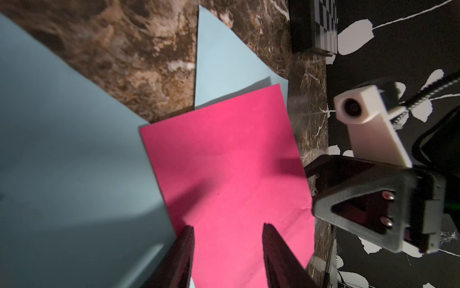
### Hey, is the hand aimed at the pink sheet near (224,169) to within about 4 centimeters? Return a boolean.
True

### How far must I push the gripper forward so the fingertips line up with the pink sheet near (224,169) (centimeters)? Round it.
The pink sheet near (224,169): 3 centimeters.

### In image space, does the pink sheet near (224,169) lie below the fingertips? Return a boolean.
False.

